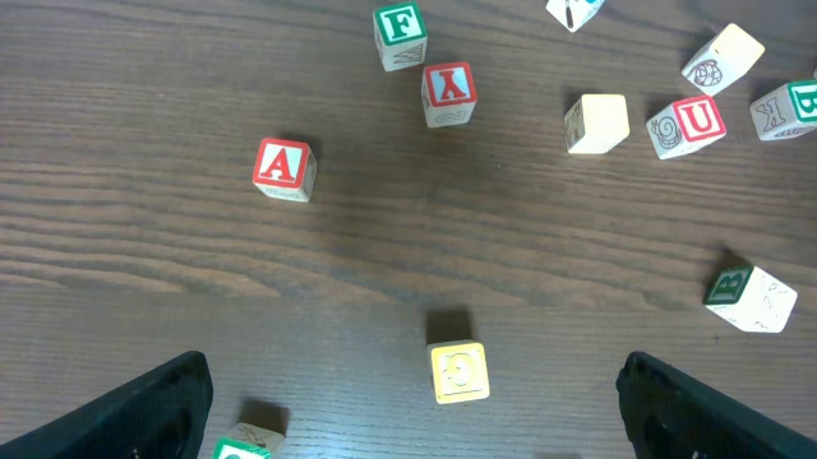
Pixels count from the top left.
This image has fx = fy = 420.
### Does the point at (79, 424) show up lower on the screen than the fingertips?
Yes.

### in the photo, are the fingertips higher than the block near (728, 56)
No.

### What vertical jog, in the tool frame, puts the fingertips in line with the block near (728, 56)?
55 mm up.

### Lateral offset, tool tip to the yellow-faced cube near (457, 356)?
Should be 27 mm right.

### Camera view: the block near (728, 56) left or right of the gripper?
Right, judging by the image.

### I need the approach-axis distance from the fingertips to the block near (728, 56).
The block near (728, 56) is 234 mm ahead.

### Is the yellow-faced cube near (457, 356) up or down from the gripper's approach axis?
It's down.

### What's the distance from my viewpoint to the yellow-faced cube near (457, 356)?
Looks like 233 mm.

